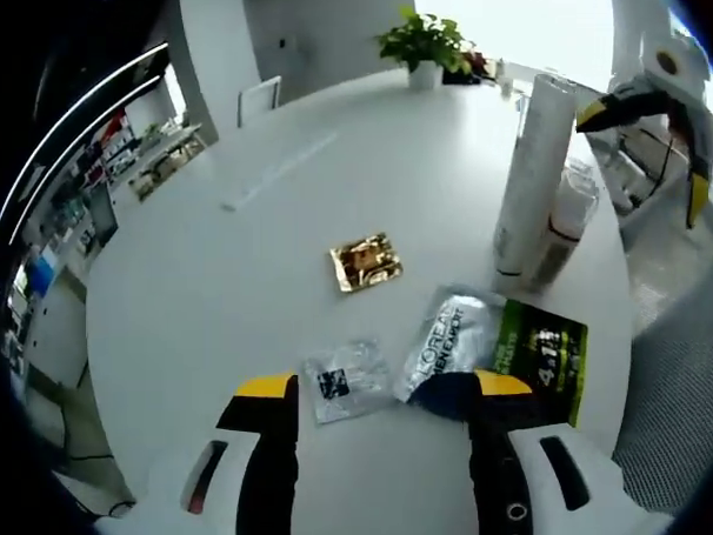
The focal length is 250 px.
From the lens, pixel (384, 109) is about 60 centimetres away.
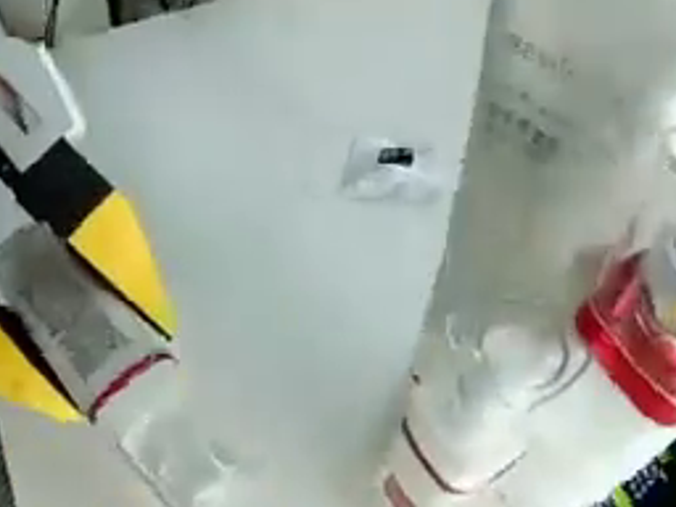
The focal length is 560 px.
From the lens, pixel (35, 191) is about 14 centimetres away.
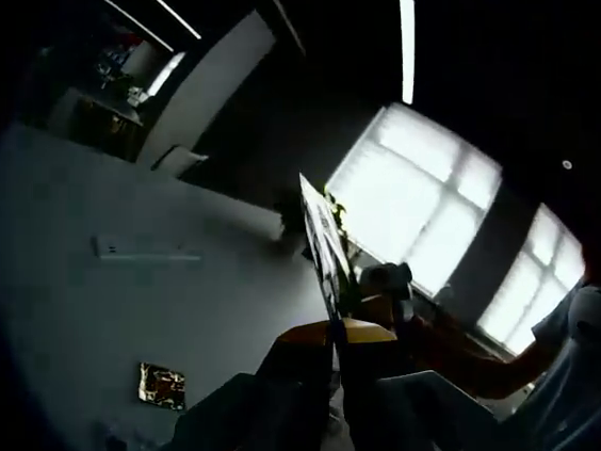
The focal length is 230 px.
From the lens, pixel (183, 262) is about 48 centimetres away.
